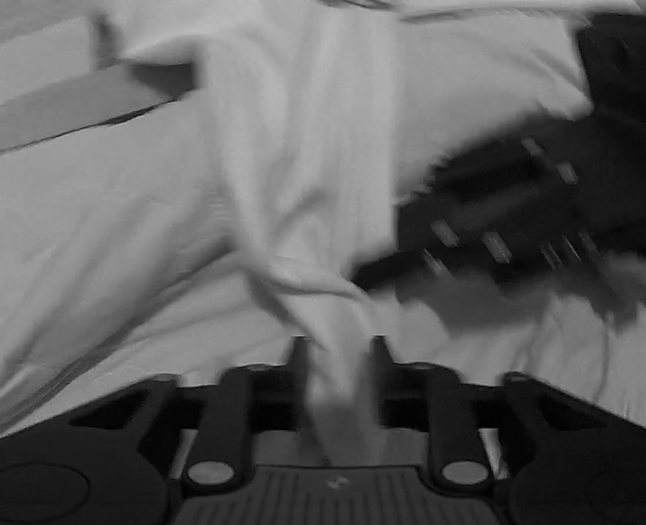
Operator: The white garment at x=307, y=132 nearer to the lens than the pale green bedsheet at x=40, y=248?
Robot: No.
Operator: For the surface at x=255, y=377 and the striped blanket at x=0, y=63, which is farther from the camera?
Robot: The striped blanket at x=0, y=63 is further away.
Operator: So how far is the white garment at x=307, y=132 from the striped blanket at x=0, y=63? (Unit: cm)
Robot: Somewhere around 21.1 centimetres.
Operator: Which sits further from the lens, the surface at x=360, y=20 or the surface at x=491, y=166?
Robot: My answer is the surface at x=360, y=20.
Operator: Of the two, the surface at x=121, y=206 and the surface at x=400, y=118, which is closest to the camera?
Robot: Pretty sure it's the surface at x=121, y=206.
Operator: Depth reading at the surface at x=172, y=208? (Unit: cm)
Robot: Maybe 19.0 centimetres.
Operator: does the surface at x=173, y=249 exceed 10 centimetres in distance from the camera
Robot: Yes.
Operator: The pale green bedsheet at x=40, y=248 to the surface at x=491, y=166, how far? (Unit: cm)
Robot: Somewhere around 22.1 centimetres.
